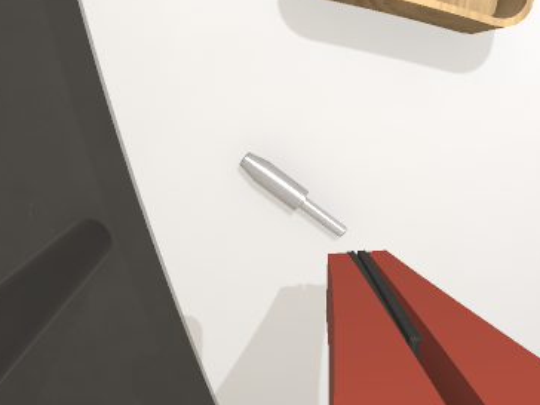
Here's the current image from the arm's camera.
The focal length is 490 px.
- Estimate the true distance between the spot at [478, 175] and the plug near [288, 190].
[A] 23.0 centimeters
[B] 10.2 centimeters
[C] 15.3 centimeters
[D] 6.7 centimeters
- [D]
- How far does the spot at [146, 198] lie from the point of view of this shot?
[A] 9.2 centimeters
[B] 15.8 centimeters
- [B]
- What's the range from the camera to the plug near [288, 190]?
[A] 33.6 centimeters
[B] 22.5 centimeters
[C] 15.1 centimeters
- [C]
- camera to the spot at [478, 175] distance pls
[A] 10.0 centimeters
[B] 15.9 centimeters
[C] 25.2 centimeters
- [B]
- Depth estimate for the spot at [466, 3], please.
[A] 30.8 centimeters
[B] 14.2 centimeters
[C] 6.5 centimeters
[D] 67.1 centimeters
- [B]
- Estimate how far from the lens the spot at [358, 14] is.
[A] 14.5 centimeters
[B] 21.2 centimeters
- [A]
